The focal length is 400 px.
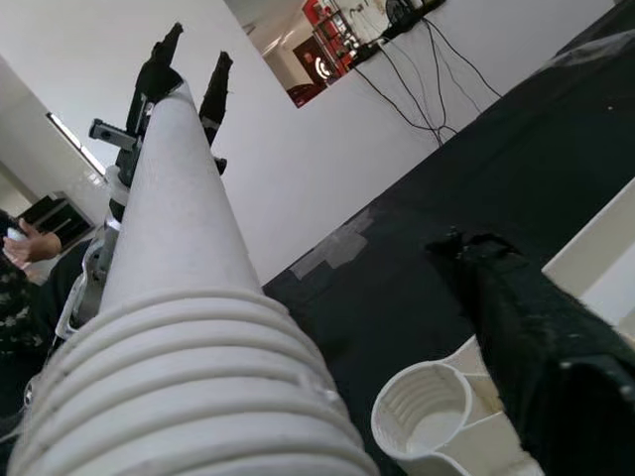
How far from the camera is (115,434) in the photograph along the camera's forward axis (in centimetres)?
6.4

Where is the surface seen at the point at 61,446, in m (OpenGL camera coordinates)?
(-0.043, -0.035, -0.067)

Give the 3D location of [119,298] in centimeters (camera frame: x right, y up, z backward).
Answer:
(-4.7, -1.5, -9.4)

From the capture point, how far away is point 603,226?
0.898 ft

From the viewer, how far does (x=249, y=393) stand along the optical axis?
7.0 centimetres

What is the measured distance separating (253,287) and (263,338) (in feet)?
0.086

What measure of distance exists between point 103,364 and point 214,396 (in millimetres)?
23

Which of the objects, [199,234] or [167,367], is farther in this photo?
[199,234]

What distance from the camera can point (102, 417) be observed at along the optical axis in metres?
0.067

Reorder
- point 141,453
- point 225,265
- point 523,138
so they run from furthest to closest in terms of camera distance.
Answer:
point 523,138 → point 225,265 → point 141,453

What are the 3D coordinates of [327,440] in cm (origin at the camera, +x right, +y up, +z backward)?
(0.2, -3.6, -7.0)

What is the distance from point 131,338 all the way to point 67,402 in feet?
0.047

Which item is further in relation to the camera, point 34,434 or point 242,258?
point 242,258

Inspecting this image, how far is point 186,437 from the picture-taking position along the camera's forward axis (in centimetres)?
6.2

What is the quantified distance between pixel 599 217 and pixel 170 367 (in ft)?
1.009

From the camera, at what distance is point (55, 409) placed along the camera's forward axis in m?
0.072

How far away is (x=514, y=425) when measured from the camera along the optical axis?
0.074 meters

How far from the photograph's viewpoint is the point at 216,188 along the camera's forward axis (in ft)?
0.515

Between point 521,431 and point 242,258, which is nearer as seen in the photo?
point 521,431

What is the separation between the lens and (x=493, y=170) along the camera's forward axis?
555 mm

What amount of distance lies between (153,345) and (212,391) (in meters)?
0.016

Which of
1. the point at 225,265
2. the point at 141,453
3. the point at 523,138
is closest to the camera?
the point at 141,453
